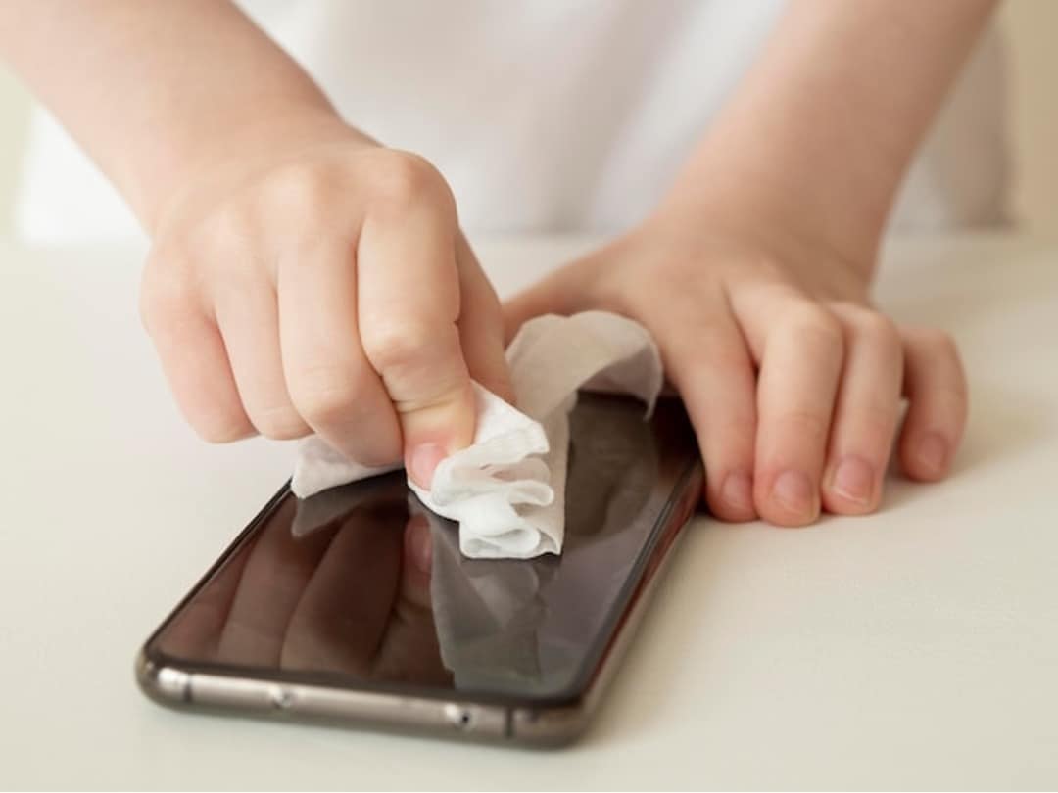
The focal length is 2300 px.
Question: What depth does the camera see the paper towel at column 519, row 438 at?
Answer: Around 37.6 cm.

